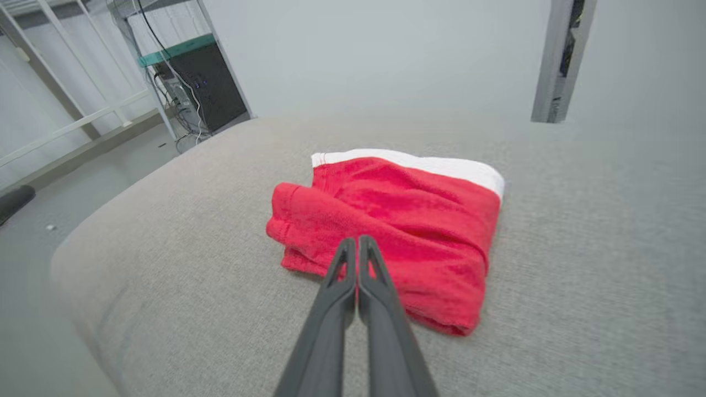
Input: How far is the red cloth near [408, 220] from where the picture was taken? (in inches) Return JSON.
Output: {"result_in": 7.6}
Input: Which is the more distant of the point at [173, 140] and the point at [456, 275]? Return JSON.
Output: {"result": "point at [173, 140]"}
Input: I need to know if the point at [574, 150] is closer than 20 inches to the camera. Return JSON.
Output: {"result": true}
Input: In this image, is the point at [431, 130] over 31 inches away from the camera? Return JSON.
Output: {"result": false}
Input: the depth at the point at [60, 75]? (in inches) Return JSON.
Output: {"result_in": 62.5}
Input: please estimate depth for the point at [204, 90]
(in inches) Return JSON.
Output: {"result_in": 60.8}
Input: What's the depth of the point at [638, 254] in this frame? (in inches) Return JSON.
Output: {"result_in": 7.1}
